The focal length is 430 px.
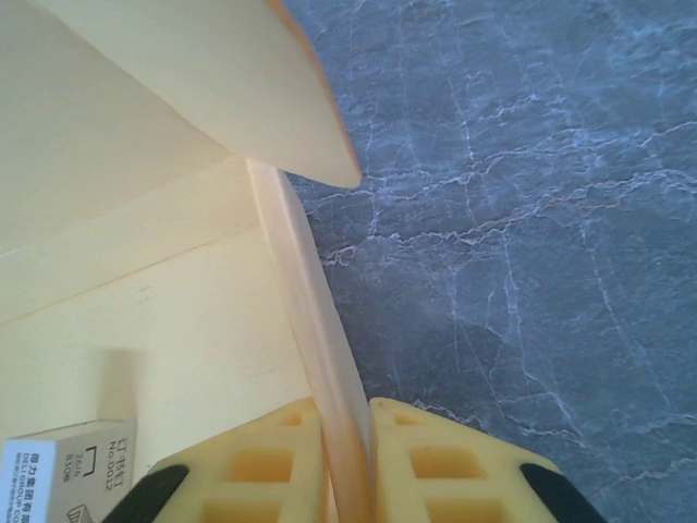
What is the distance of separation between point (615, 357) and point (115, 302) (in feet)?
0.486

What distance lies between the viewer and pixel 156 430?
0.412 ft

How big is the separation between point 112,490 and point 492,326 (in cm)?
11.5

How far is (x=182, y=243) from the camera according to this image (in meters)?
0.132

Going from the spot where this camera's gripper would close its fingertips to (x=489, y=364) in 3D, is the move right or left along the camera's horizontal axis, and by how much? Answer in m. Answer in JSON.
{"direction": "right", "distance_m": 0.038}

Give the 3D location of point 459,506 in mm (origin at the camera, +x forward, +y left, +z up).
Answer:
(59, -15, -35)

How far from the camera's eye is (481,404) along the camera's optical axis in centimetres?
11.6

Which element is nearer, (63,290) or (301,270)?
(301,270)

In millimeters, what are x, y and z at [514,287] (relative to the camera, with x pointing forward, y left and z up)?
(121, -46, -8)

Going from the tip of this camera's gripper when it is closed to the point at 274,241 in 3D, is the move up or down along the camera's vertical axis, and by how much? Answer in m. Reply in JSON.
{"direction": "up", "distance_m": 0.039}

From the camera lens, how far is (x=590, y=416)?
4.31 inches

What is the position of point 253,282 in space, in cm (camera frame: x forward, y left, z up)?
(12.8, 3.0, -0.7)

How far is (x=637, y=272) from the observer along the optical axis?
115 millimetres

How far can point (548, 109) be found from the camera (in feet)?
0.429

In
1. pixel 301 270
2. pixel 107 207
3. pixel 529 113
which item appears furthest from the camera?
pixel 529 113

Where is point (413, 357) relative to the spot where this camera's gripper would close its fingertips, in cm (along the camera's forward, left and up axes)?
(2.9, -1.7, 0.6)

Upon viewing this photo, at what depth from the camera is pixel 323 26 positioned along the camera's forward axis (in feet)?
0.513

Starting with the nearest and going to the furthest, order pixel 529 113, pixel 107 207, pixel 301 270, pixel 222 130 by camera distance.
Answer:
1. pixel 222 130
2. pixel 301 270
3. pixel 107 207
4. pixel 529 113

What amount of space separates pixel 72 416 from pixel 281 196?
0.338ft

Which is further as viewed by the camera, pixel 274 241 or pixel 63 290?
pixel 63 290

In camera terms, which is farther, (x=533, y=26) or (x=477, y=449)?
(x=533, y=26)

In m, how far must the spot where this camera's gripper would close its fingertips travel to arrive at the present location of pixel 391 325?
0.038

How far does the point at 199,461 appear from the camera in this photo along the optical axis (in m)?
0.065

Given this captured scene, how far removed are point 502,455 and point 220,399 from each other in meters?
0.086

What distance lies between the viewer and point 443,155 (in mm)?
135

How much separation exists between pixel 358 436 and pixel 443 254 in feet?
0.212

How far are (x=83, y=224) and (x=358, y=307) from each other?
0.263ft
